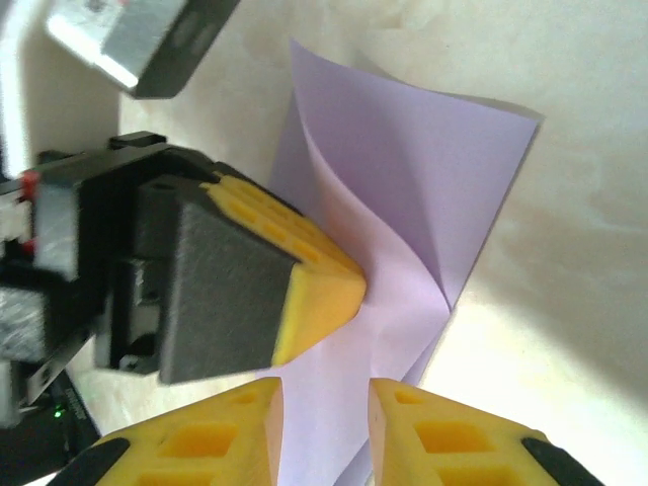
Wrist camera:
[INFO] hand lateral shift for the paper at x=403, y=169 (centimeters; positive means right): 2.7
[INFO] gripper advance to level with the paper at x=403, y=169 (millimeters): 64
